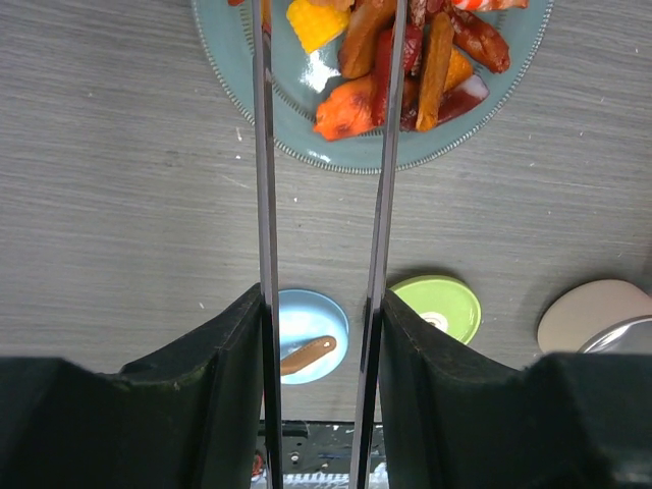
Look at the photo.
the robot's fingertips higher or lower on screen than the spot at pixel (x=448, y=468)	higher
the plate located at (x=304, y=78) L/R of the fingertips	left
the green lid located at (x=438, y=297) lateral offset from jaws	right 107 millimetres
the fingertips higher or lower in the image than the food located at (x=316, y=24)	lower
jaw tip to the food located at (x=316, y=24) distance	161 millimetres
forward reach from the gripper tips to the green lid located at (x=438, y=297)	120 millimetres
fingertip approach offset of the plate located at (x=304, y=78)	169 millimetres
